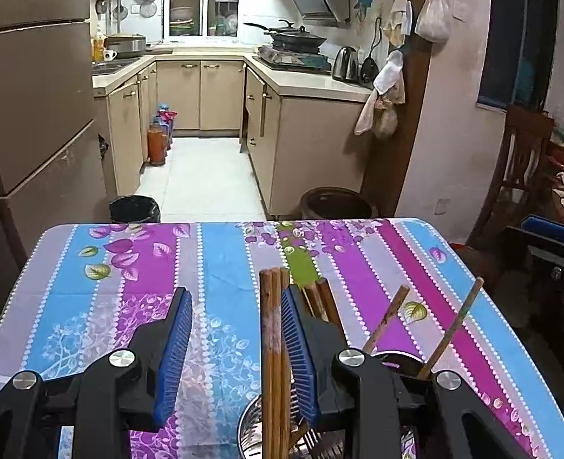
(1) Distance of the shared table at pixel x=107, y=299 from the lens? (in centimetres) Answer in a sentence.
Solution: Seen from the camera, the shared table at pixel x=107, y=299 lies at a depth of 41.3 cm.
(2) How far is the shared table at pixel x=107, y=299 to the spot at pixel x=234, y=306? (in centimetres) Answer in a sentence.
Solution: distance from the shared table at pixel x=107, y=299 to the spot at pixel x=234, y=306 is roughly 17.9 cm
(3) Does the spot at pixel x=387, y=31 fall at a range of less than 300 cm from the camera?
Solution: yes
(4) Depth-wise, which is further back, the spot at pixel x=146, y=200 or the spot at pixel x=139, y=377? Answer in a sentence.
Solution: Between the spot at pixel x=146, y=200 and the spot at pixel x=139, y=377, the more distant from the lens is the spot at pixel x=146, y=200.
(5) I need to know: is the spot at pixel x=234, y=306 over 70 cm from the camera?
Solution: no
